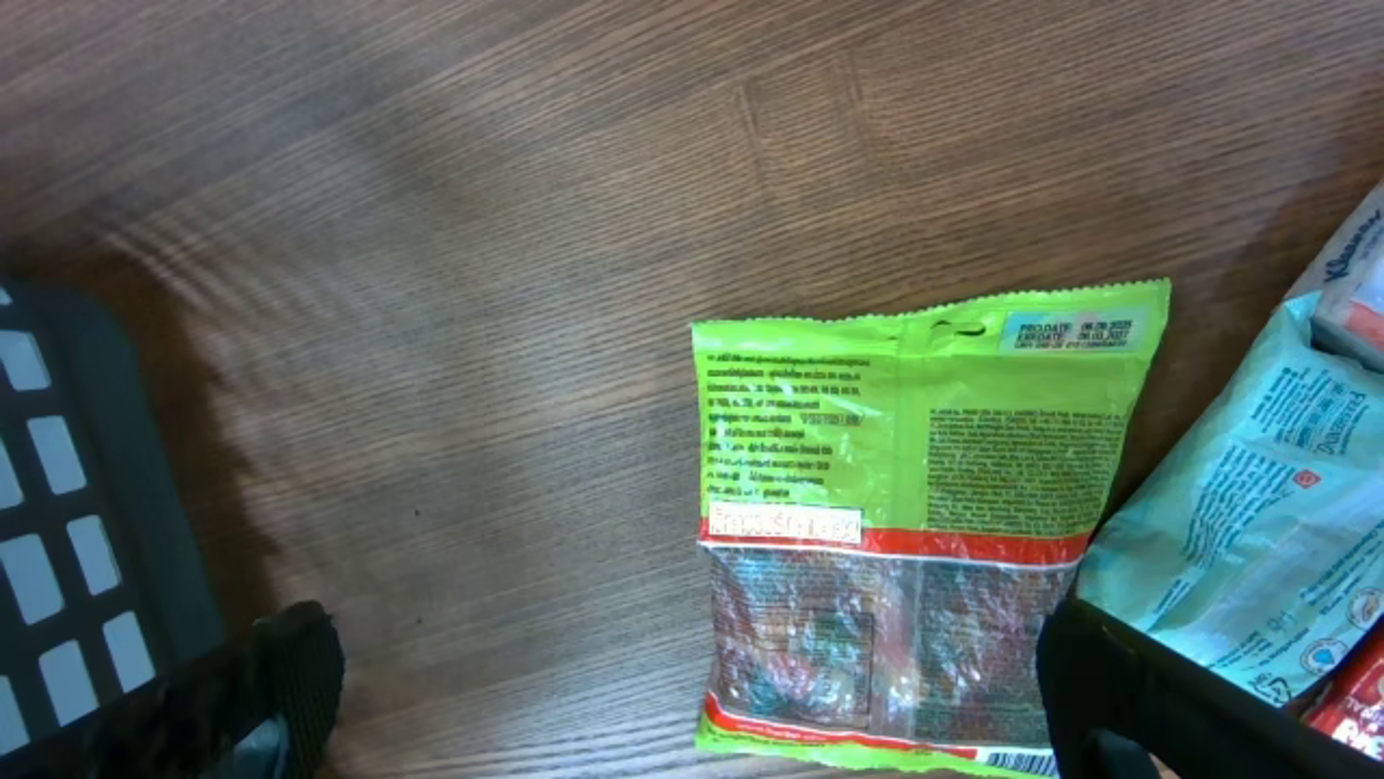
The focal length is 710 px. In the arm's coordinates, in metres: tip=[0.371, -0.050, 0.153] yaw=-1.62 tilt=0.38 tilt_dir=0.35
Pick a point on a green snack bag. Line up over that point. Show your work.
Green snack bag: at (915, 431)
Going straight down, the gripper lands at: (754, 454)
Offset right in the image ≈ 0.050 m
Offset up in the image ≈ 0.009 m
Image right, in the arm's axes = (cos(yaw), sin(yaw)) = (cos(-1.62), sin(-1.62)) = (-0.049, -0.999)
Image up, in the arm's axes = (-sin(yaw), cos(yaw)) = (0.999, -0.049)
Move = offset right · image right + offset up · image up = 0.050 · (-0.049, -0.999) + 0.009 · (0.999, -0.049) = (0.007, -0.050) m
Goal = tip + move = (0.371, -0.050) + (0.007, -0.050) = (0.378, -0.100) m
Length of the move = √(0.007² + (-0.050)²) = 0.050 m
Lined up before the move (within 0.02 m)? 0.050 ≥ 0.02, so no
